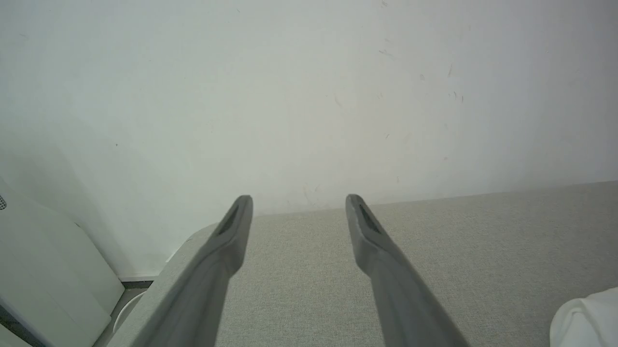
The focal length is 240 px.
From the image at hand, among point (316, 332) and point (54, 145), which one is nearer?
point (316, 332)

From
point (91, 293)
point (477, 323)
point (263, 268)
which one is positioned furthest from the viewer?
point (91, 293)

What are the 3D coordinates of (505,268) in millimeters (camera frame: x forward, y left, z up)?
(296, -260, -133)

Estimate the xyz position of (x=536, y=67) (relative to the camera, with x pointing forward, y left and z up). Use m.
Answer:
(0.507, -0.520, 0.227)

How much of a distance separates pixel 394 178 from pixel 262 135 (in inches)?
14.37

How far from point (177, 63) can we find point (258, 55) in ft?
0.647

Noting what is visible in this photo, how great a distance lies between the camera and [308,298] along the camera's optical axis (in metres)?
0.320

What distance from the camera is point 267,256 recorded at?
41.7cm

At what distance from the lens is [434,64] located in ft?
1.720

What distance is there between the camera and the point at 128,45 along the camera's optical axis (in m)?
0.541

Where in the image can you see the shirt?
[589, 318]

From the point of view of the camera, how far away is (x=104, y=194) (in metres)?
0.694

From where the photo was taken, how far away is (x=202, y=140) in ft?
2.034

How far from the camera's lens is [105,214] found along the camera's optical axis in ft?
2.362

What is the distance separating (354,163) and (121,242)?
0.794 meters

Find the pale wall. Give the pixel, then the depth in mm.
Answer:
(289, 97), 573 mm

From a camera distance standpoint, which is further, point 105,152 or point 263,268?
point 105,152

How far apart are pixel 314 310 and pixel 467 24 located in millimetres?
628

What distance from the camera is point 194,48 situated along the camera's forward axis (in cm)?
54.0
